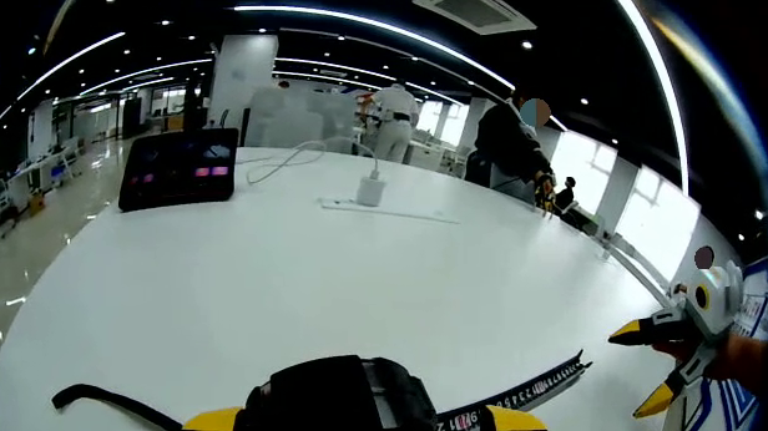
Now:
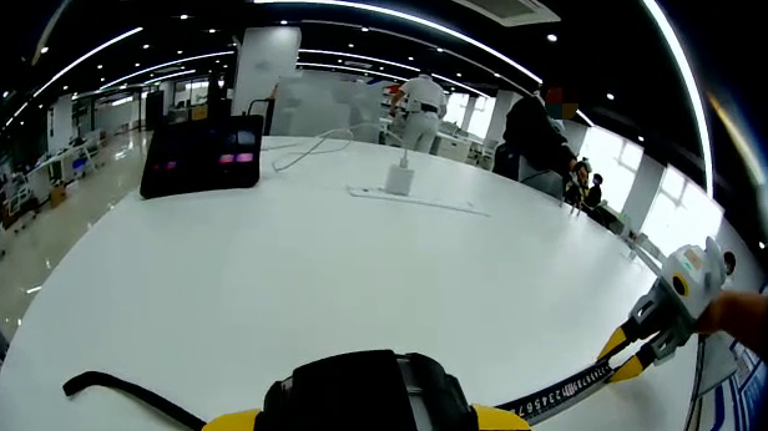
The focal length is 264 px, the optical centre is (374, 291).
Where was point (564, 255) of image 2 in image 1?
[534, 260]
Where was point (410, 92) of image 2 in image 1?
[383, 102]
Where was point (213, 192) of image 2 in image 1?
[190, 205]
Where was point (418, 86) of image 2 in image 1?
[390, 95]
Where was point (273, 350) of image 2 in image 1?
[251, 360]
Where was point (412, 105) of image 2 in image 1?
[384, 114]
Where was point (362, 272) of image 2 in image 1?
[333, 283]
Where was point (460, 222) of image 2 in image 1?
[430, 231]
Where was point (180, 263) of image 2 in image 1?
[159, 277]
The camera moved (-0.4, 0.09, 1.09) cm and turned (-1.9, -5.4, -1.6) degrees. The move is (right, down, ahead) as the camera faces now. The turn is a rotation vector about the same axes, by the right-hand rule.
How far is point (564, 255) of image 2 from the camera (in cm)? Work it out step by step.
Match in image 1: (534, 260)
Lens distortion: too large to triangulate
Depth ~ 47.5 cm
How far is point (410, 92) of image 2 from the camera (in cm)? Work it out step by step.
Match in image 1: (383, 102)
Lens distortion: too large to triangulate
Depth ~ 205.5 cm
